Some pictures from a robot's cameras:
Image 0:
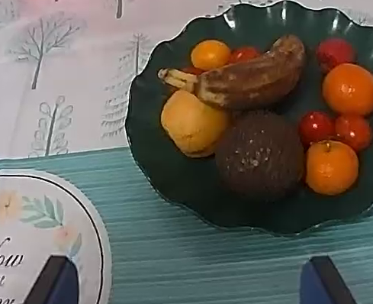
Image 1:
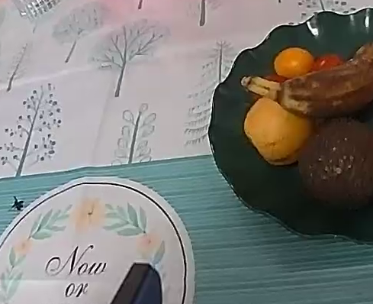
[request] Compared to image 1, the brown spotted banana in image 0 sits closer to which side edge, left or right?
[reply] left
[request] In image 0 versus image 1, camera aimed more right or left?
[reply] right
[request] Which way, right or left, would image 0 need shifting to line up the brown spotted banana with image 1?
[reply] right
